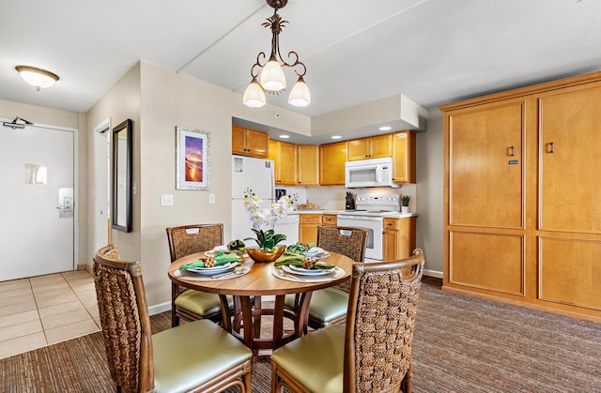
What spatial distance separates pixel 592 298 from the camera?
2.61 metres

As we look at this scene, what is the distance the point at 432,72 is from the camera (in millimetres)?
2896

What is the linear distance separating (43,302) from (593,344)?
5.10m

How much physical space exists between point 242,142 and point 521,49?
3.03m

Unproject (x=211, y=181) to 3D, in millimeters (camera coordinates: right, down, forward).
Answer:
(-994, -168, 3156)

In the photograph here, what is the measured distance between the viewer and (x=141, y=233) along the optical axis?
2631 mm

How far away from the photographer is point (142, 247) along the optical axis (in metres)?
2.64

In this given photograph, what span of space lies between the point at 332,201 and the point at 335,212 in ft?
2.48

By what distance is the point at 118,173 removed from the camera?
10.3 feet

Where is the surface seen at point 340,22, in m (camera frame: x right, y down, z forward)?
(0.29, -1.28, 2.07)

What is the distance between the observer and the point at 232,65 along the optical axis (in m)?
2.74

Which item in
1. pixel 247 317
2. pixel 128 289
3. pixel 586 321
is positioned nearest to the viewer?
pixel 128 289

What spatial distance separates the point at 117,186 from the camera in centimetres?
317

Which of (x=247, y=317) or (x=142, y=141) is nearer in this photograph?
(x=247, y=317)

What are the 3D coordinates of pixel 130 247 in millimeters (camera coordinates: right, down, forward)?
(-1706, 510, 2836)

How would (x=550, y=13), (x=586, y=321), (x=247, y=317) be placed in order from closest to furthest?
(x=247, y=317)
(x=550, y=13)
(x=586, y=321)

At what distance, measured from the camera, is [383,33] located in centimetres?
220

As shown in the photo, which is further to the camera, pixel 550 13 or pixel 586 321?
pixel 586 321

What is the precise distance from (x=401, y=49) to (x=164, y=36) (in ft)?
6.47

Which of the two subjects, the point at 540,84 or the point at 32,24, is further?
the point at 540,84

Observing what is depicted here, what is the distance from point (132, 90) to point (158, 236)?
1486 mm

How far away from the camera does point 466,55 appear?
101 inches

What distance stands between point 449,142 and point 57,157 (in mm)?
5422
